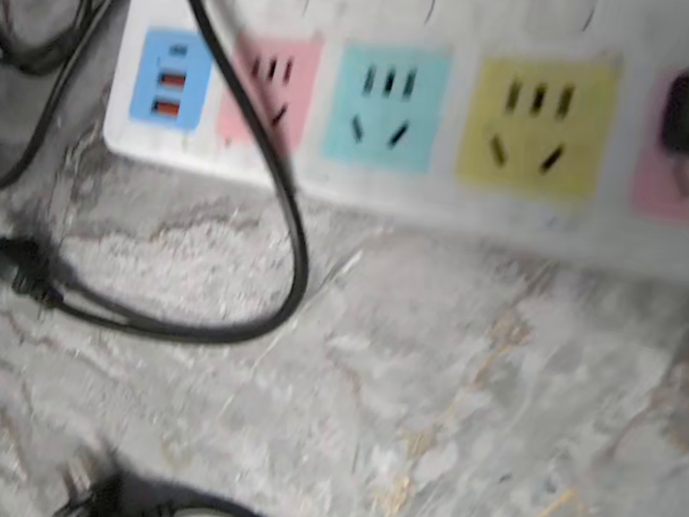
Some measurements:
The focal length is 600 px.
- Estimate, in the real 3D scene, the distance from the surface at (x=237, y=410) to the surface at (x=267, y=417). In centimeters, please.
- about 1.3 cm
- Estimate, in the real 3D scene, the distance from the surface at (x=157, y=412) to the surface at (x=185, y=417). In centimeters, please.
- about 1.4 cm
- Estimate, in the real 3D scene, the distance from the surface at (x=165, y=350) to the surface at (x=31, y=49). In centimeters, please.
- about 16.1 cm
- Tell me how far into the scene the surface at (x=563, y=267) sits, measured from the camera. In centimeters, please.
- about 19.4 cm
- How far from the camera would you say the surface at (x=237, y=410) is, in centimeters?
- about 22.9 cm
